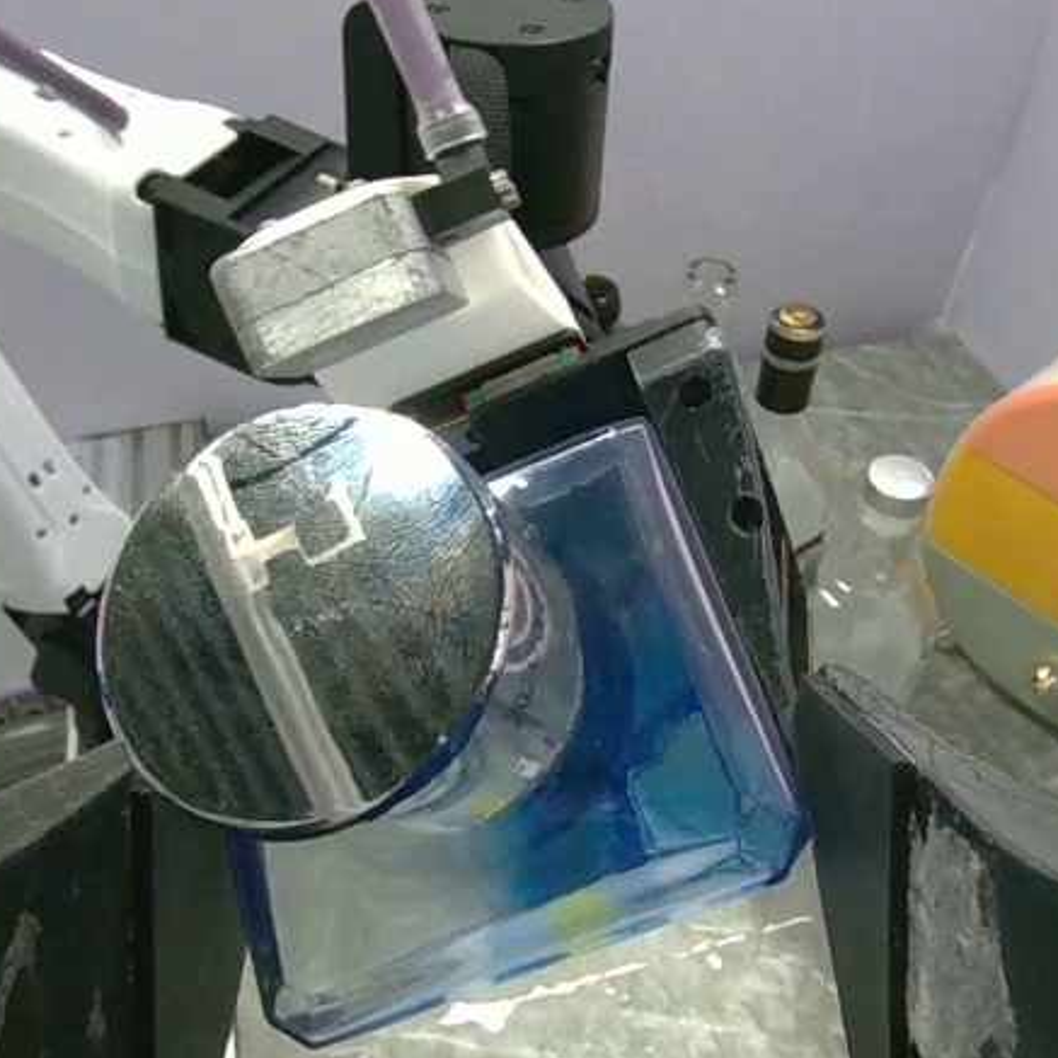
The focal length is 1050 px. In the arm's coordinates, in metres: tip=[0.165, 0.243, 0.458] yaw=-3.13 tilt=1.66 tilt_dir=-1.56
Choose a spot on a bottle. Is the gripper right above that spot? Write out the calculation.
Bottle: at (870, 601)
Spot straight below the gripper: (545, 686)
Offset right in the image ≈ 0.169 m
Offset up in the image ≈ 0.285 m
Image right, in the arm's axes = (cos(yaw), sin(yaw)) = (cos(-3.13), sin(-3.13)) = (-1.000, -0.012)
Image up, in the arm's axes = (-sin(yaw), cos(yaw)) = (0.012, -1.000)
Move = offset right × image right + offset up × image up = 0.169 × (-1.000, -0.012) + 0.285 × (0.012, -1.000) = (-0.166, -0.287) m
Target = tip + move = (0.165, 0.243) + (-0.166, -0.287) = (-0.001, -0.044) m
Length of the move = √((-0.166)² + (-0.287)²) = 0.332 m
Lined up (within 0.02 m)? 0.332 ≥ 0.02, so no
